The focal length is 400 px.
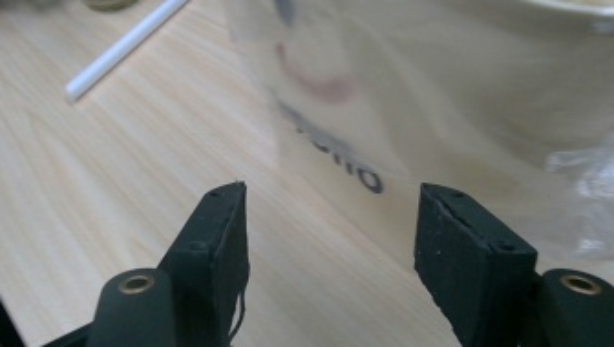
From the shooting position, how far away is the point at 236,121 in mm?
264

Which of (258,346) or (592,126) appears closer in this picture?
(592,126)

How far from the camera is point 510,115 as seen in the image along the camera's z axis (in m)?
0.092

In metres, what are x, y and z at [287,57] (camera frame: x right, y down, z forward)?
(-0.007, -0.040, 0.138)

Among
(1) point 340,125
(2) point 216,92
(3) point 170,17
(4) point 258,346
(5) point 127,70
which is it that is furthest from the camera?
(3) point 170,17

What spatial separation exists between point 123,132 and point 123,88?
0.047 metres

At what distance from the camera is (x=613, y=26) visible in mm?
71

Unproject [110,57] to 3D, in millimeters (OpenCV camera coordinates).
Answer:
(-151, -89, 304)

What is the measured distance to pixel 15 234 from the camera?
0.218 m

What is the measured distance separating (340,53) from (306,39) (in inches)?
0.65

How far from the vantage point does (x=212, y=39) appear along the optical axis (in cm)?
32.2

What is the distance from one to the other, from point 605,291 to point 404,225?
14.5 cm

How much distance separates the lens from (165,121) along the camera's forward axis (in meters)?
0.268

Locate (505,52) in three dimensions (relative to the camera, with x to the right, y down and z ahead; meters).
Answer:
(0.040, -0.025, 0.082)

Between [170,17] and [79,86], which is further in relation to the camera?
[170,17]

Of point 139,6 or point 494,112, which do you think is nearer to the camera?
point 494,112

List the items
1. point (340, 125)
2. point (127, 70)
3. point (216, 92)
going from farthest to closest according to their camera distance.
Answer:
1. point (127, 70)
2. point (216, 92)
3. point (340, 125)

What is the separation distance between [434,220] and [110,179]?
211mm

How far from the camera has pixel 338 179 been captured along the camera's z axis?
0.230m

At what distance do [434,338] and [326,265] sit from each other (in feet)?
0.194

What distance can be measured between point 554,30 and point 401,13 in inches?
1.21

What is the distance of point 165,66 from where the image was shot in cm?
30.4

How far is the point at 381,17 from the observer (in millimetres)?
95
